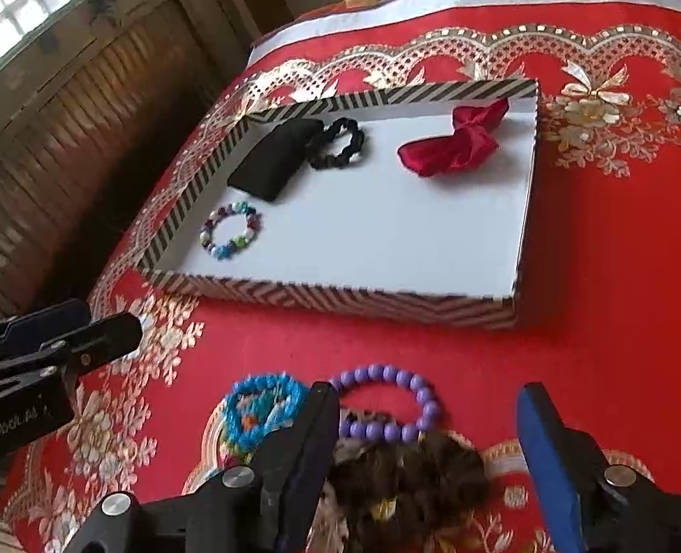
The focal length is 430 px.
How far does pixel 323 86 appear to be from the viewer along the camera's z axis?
48.4 centimetres

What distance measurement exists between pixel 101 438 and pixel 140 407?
59 millimetres

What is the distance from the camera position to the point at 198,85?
2.424 ft

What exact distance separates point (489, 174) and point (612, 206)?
99 mm

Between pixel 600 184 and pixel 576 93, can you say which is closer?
pixel 600 184

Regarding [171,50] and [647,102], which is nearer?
[647,102]

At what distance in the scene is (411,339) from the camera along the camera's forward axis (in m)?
0.257

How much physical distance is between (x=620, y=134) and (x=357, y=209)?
0.750ft

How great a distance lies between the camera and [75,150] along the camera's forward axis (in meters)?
0.546

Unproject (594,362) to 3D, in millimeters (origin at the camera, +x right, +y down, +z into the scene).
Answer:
(135, 47, 199)

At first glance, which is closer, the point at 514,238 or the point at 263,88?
the point at 514,238

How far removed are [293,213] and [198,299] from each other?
11.2 cm

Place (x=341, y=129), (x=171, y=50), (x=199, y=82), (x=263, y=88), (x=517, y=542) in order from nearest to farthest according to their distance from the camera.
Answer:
(x=517, y=542), (x=341, y=129), (x=263, y=88), (x=171, y=50), (x=199, y=82)

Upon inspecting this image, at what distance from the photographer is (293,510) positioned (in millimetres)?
75

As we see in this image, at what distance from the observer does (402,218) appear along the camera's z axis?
0.318 meters

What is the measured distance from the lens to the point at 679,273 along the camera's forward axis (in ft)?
0.662

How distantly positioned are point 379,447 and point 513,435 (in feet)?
0.228

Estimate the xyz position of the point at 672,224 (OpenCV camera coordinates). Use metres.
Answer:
(0.216, -0.037, 0.221)

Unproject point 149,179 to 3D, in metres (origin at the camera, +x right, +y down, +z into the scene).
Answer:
(-0.333, -0.163, 0.678)

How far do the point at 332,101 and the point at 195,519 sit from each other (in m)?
0.413

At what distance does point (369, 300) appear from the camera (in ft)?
0.825

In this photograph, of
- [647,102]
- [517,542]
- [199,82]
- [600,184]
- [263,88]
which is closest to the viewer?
[517,542]

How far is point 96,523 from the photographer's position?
0.064m
